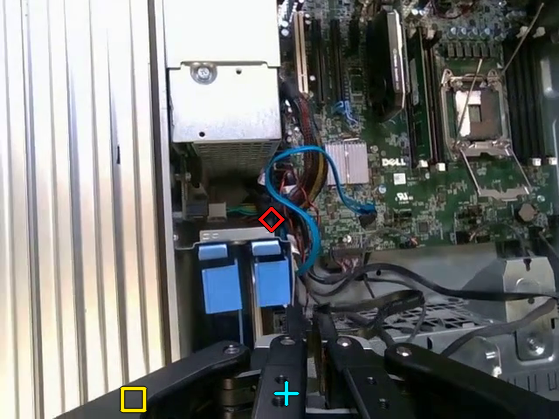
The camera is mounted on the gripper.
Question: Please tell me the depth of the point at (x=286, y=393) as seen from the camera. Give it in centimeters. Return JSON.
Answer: {"value_cm": 7.8}

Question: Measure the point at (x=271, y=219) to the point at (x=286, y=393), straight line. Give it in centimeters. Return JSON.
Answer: {"value_cm": 21.5}

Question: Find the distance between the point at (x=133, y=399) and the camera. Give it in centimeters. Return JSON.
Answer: {"value_cm": 7.8}

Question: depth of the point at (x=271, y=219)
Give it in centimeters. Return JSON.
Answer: {"value_cm": 29.0}

